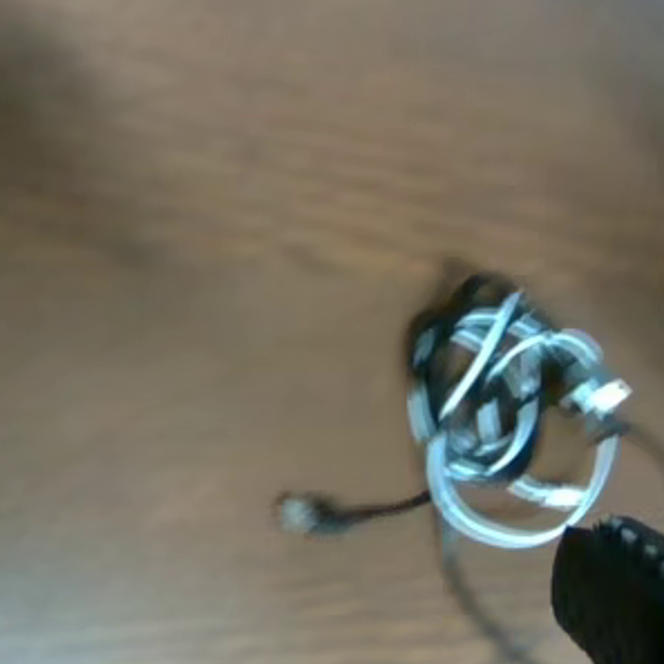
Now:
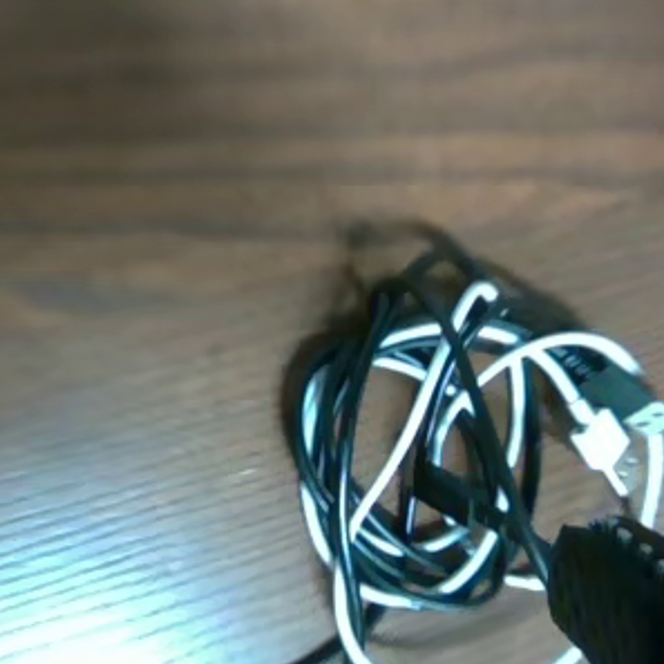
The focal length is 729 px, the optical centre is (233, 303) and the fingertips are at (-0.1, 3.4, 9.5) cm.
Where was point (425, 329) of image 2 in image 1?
[486, 315]
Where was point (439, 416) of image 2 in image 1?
[491, 368]
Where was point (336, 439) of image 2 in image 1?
[436, 364]
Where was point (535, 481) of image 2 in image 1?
[542, 425]
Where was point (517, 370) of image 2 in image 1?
[535, 348]
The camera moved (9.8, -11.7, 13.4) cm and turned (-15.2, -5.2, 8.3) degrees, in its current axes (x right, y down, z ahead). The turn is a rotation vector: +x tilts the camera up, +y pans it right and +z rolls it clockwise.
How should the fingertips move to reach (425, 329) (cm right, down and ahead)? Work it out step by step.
In image 1: (486, 315)
Lens distortion: small
Without the rotation = (486, 315) rotated by (15.2, 5.2, -8.3) degrees = (559, 70)
Parallax in y = 70 - 329 = -259 px
Pixels from centre = 70 - 303 = -233 px
Depth = (focal length × move down - pixels from centre × move ahead) / parallax = (729 × (-11.7) - (-233) × 13.4) / (-259) = (-8529.3 - (-3122.2)) / (-259) = -5407.1 / (-259) = 20.9 cm
Right of the camera = (x - centre x) × depth / focal length = (425 - 233) × 20.9 / 729 = 5.5 cm
Down from the camera = (y - centre y) × depth / focal length = (329 - 303) × 20.9 / 729 = 0.7 cm
From the fingertips = (right, down, depth) - fingertips = (5.5, 0.7, 20.9) - (-0.1, 3.4, 9.5) = (5.6, -2.7, 11.4) cm
Is that point where the fingertips would close? no
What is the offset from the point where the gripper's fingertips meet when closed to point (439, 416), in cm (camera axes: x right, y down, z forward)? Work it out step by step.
In image 1: (491, 368)
Lens distortion: small
Without the rotation = (491, 368) rotated by (15.2, 5.2, -8.3) degrees = (567, 127)
Parallax in y = 127 - 416 = -289 px
Pixels from centre = 127 - 303 = -176 px
Depth = (focal length × move down - pixels from centre × move ahead) / parallax = (729 × (-11.7) - (-176) × 13.4) / (-289) = (-8529.3 - (-2358.4)) / (-289) = -6170.9 / (-289) = 21.4 cm
Right of the camera = (x - centre x) × depth / focal length = (439 - 233) × 21.4 / 729 = 6.0 cm
Down from the camera = (y - centre y) × depth / focal length = (416 - 303) × 21.4 / 729 = 3.3 cm
From the fingertips = (right, down, depth) - fingertips = (6.0, 3.3, 21.4) - (-0.1, 3.4, 9.5) = (6.1, -0.1, 11.9) cm
Is that point where the fingertips would close? no
